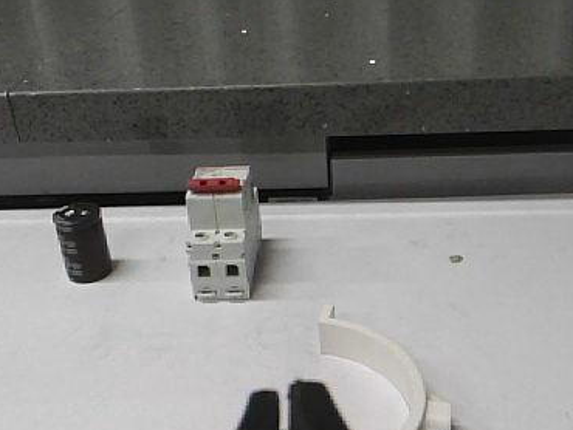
Q1. what depth is point x=349, y=217 at
Use meters. Round it.
A1. Point x=349, y=217 has a depth from the camera of 0.56 m.

Q2. what depth is point x=508, y=51 at
Use meters. Round it.
A2. Point x=508, y=51 has a depth from the camera of 0.57 m.

Q3. what depth is point x=471, y=225 at
Use meters. Round it.
A3. Point x=471, y=225 has a depth from the camera of 0.53 m.

Q4. what depth is point x=527, y=215 at
Use meters. Round it.
A4. Point x=527, y=215 has a depth from the camera of 0.54 m.

Q5. what depth is point x=336, y=135 at
Use meters. Round it.
A5. Point x=336, y=135 has a depth from the camera of 0.55 m.

Q6. what depth is point x=98, y=191 at
Use meters. Round it.
A6. Point x=98, y=191 has a depth from the camera of 0.60 m.

Q7. In three-dimensional space, how far apart are point x=98, y=191 and point x=471, y=225 in meters? Round it.
A7. The 3D distance between point x=98, y=191 and point x=471, y=225 comes to 0.29 m.

